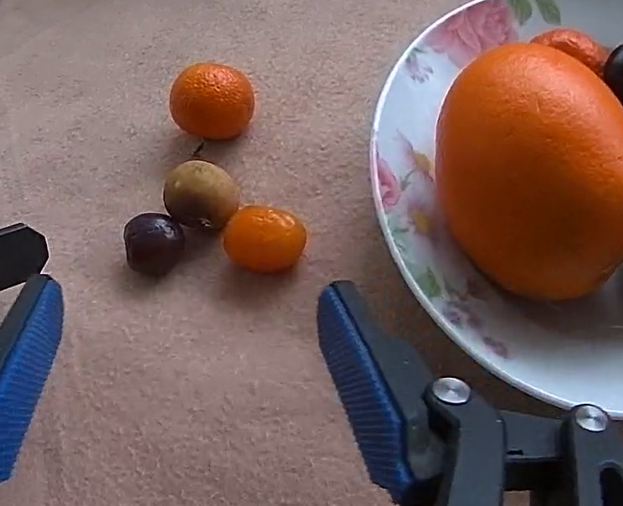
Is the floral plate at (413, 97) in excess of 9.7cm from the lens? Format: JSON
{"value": true}
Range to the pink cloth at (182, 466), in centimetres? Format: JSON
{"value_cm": 15.3}
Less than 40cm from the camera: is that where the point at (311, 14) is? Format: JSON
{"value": true}
